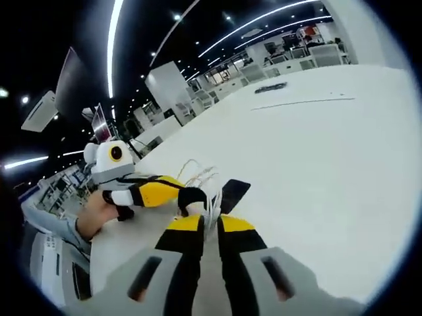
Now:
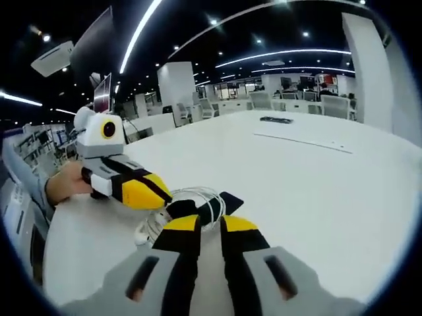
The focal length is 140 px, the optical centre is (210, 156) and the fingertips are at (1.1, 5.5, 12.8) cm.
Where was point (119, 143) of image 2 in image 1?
[130, 163]
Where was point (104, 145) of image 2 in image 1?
[116, 167]
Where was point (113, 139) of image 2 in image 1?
[122, 160]
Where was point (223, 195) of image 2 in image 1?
[231, 183]
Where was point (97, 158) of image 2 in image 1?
[113, 180]
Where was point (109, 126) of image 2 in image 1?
[115, 151]
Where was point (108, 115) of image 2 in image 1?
[111, 142]
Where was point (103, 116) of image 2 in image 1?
[107, 144]
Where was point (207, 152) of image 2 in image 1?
[211, 143]
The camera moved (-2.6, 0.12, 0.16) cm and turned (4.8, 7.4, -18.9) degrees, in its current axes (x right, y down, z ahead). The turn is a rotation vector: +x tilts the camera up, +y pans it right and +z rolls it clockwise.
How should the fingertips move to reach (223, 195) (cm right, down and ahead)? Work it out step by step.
Same point in image 1: (231, 183)
Lens distortion: small
With the camera's turn undone = (231, 183) rotated by (-4.8, -7.4, 18.9) degrees = (201, 197)
Disparity in x = 201 - 223 = -22 px
Pixels from centre = 201 - 210 = -9 px
Depth = (focal length * move right - pixels from centre * move ahead) / disparity = (140 * (-2.6) - (-9) * 0.16) / (-22) = (-364 - (-1.44)) / (-22) = -362.56 / (-22) = 16.5 cm
Right of the camera = (x - centre x) * depth / focal length = (223 - 210) * 16.5 / 140 = 1.5 cm
Down from the camera = (y - centre y) * depth / focal length = (195 - 156) * 16.5 / 140 = 4.6 cm
Offset = (right, down, depth) - fingertips = (1.5, 4.6, 16.5) - (1.1, 5.5, 12.8) = (0.4, -0.9, 3.7) cm
If I closed now, would that point be between the fingertips? no
